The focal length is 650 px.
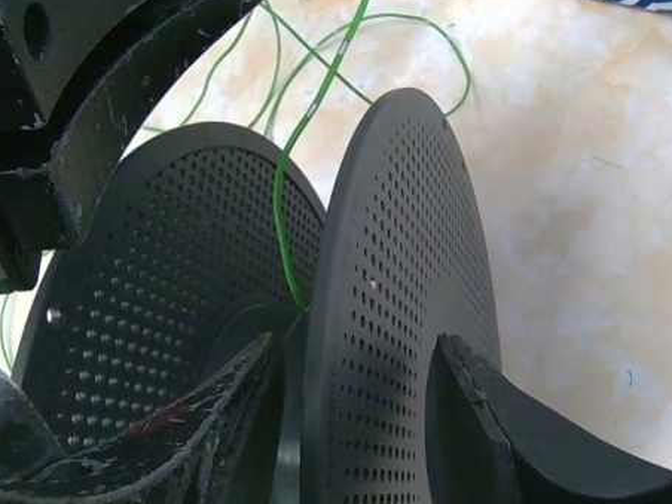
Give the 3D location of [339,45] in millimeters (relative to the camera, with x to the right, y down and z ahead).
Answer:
(2, -110, 343)

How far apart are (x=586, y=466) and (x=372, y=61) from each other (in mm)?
290

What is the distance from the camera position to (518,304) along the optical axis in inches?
11.21

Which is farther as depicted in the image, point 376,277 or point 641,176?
point 641,176

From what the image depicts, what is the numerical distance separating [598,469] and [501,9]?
11.23 inches

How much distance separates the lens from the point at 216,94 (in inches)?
14.55

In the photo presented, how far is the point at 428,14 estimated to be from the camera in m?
0.33

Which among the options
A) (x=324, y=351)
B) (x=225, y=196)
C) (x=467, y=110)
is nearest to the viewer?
(x=324, y=351)

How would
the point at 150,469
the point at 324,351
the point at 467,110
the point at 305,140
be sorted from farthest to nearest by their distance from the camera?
the point at 305,140, the point at 467,110, the point at 324,351, the point at 150,469

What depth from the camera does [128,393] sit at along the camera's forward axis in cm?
18.8

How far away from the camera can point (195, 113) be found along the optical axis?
0.37 meters

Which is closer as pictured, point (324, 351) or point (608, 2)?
point (324, 351)

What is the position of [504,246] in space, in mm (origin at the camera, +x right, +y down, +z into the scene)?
(78, -3, 292)

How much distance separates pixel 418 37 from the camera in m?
0.33

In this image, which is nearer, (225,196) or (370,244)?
(370,244)

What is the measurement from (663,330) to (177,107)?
282mm

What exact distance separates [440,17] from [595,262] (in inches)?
5.76

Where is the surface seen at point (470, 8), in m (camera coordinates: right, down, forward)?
(0.068, -0.122, 0.318)

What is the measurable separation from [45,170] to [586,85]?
0.26m

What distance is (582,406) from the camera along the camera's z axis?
26.7 cm

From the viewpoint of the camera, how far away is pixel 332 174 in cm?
33.2

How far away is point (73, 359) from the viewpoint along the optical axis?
0.17 metres

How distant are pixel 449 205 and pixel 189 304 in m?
0.09
